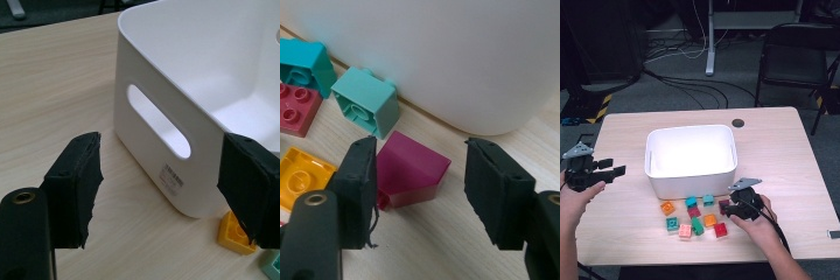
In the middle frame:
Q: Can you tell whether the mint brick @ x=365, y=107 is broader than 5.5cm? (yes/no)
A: no
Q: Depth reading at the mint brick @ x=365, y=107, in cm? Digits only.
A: 13.3
